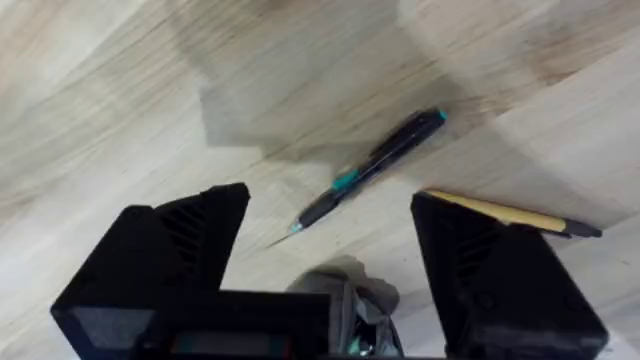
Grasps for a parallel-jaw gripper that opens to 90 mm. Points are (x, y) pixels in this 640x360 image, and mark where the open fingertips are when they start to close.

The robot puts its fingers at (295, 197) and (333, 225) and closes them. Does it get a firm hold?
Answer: No

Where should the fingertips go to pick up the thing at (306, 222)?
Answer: [[348, 153], [381, 184]]

